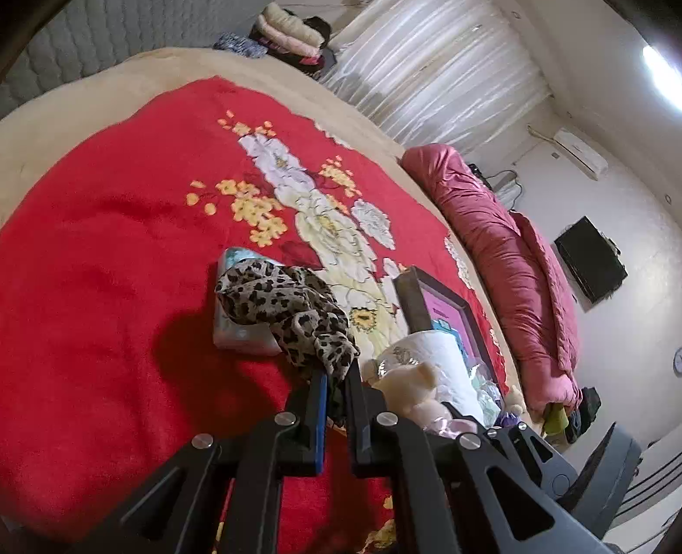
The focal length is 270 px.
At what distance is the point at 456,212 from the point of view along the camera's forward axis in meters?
1.081

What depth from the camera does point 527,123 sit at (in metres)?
2.424

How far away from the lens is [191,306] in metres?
0.168

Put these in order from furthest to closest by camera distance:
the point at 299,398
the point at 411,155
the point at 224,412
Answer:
1. the point at 411,155
2. the point at 224,412
3. the point at 299,398

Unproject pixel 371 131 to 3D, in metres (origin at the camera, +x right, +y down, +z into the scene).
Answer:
(0.158, -0.760, 1.241)

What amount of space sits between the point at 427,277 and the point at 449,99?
293.9cm

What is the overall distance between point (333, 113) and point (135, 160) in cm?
92.8

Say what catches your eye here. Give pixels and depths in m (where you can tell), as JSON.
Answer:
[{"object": "leopard-print cloth", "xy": [283, 307], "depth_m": 0.119}, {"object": "plush toy", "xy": [409, 384]}, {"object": "pale blue pack", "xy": [239, 336], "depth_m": 0.160}, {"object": "rolled pink quilt", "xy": [514, 263], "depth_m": 0.856}, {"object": "red floral blanket", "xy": [100, 253]}]

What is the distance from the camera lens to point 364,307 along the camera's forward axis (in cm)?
30.4

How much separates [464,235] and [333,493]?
1.115 m

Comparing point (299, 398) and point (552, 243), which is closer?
point (299, 398)

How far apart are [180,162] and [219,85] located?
1.133ft

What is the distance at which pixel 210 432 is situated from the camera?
129 mm

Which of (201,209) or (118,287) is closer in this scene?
(118,287)

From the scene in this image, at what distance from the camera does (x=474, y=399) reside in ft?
0.713

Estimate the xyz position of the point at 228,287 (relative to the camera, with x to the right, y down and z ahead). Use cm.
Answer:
(-5.8, 0.5, 13.0)

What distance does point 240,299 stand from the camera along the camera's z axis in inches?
4.81

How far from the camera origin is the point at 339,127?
0.813 meters
